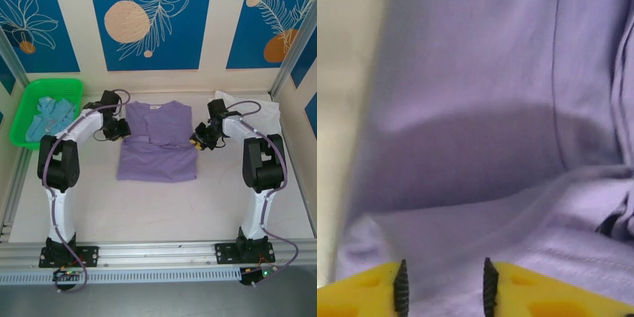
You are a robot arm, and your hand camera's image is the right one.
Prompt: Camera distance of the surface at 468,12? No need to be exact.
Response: 137mm.

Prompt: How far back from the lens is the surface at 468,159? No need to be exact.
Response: 152mm.

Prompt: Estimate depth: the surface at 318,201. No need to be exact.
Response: 132mm.

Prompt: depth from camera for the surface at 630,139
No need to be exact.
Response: 187mm.

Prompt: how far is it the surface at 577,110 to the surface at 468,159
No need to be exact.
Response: 58mm.

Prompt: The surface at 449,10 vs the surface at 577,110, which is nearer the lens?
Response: The surface at 449,10.

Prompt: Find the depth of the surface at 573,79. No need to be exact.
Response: 166mm.

